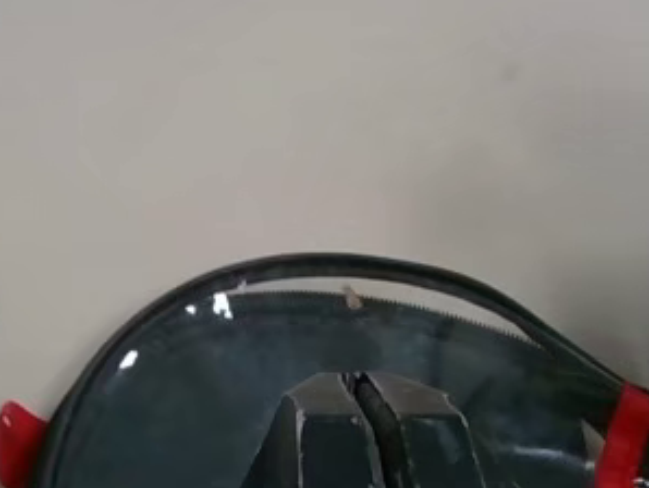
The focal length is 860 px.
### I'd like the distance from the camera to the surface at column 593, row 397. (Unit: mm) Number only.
263

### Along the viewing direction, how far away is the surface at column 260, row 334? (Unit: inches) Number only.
10.0

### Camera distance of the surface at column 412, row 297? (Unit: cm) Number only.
30.3

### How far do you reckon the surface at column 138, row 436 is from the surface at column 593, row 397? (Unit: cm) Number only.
13.7

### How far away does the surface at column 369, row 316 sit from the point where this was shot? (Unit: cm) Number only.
26.8

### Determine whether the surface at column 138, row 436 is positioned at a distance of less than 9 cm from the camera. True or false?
False

